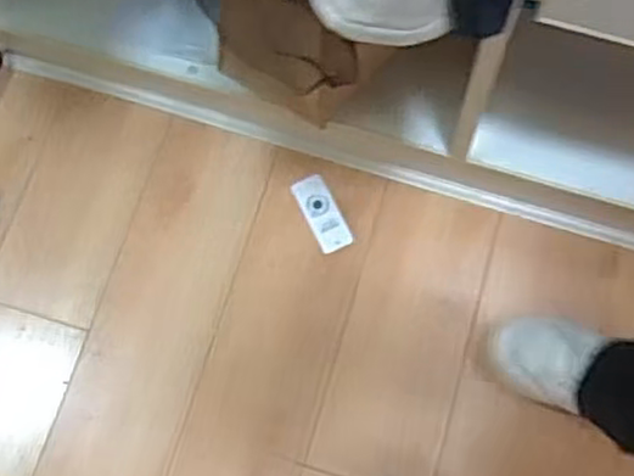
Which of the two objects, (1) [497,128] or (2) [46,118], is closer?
(1) [497,128]

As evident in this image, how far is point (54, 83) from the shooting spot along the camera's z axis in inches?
42.10

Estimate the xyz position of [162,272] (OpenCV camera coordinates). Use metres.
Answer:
(-0.185, 0.041, 1.006)

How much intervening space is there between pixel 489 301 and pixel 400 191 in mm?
176

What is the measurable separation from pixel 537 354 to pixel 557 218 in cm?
20.8

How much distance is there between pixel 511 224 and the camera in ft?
3.422

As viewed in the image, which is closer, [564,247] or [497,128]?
[497,128]

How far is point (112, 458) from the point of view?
3.106 ft

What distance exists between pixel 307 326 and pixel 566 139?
373 millimetres

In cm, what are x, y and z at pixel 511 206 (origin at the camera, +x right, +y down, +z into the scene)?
(23.8, -3.9, 101.9)

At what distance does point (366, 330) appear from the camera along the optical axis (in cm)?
102.6

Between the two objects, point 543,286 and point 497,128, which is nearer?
point 497,128

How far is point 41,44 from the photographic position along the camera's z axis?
1.057 m

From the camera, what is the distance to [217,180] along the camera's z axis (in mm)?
1034

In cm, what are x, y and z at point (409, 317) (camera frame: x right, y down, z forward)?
(11.4, 9.8, 103.7)

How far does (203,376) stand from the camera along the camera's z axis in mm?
989

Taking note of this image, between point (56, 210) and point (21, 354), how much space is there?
0.589ft

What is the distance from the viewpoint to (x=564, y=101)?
0.869m

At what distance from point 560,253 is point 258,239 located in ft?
1.234

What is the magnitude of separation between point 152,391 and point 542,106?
0.540 meters

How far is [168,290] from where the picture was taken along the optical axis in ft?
3.288
